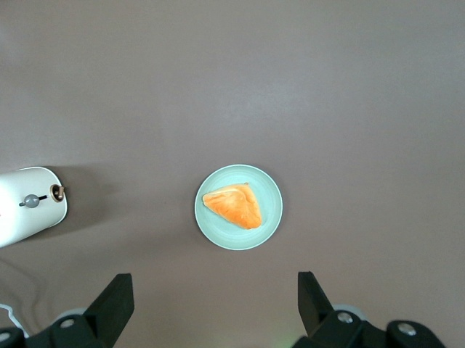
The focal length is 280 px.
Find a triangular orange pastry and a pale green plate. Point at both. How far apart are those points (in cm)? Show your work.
Triangular orange pastry: pixel (233, 204), depth ≈ 61.4 cm
Pale green plate: pixel (271, 201), depth ≈ 65.2 cm
Gap across the image ≈ 8.7 cm
Depth gap = 65.2 − 61.4 = 3.8 cm
Total distance = √(gap across the image² + depth gap²) = √(8.7² + 3.8²) = 9.5 cm
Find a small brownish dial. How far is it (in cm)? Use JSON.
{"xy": [58, 193], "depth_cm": 59.0}
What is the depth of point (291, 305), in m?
0.692
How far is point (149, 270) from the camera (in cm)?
66.1
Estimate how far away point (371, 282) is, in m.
0.698
